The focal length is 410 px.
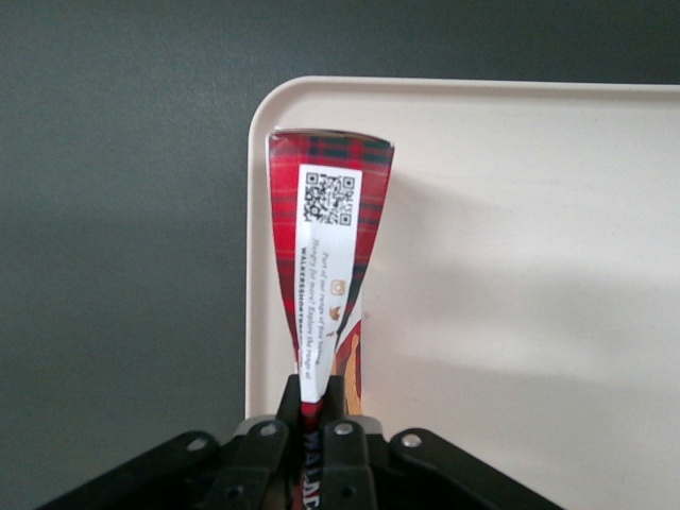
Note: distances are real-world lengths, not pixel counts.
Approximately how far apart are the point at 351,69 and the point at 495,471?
203 mm

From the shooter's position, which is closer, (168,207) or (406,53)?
(406,53)

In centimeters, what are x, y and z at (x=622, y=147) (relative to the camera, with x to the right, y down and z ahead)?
(14.4, -5.9, 21.2)

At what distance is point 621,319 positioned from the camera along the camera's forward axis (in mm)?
223

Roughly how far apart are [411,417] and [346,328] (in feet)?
0.347

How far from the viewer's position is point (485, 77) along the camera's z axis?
21.7 cm

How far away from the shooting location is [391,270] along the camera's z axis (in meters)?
0.234

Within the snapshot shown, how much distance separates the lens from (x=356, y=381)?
7.65 inches

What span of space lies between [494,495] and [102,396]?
0.267 meters

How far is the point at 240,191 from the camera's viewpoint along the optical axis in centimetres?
24.0

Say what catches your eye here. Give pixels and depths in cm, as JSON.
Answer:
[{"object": "box", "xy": [324, 255], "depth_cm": 12.0}]

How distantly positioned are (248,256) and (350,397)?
11.0 cm

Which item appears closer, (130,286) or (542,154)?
(542,154)

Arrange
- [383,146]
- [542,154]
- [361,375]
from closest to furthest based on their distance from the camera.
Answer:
[383,146]
[542,154]
[361,375]

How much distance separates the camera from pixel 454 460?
0.327ft

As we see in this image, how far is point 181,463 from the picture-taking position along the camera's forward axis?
101 mm

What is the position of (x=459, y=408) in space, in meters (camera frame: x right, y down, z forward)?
(0.068, 0.086, 0.240)

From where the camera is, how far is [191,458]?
10.3 cm
